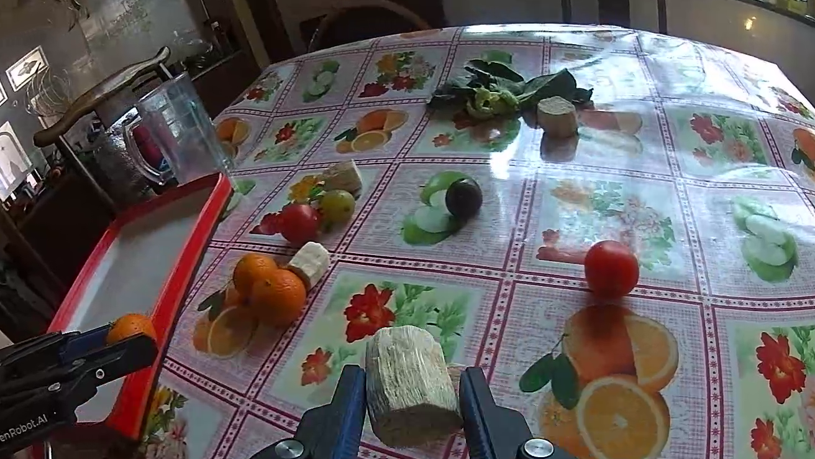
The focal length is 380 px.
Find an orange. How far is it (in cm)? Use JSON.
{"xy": [277, 294], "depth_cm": 22.3}
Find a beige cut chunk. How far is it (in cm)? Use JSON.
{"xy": [412, 398], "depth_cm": 10.6}
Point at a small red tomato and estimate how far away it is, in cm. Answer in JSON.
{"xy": [612, 266], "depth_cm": 18.0}
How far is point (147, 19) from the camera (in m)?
1.04
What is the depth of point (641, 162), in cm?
26.3
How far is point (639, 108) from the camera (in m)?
0.30
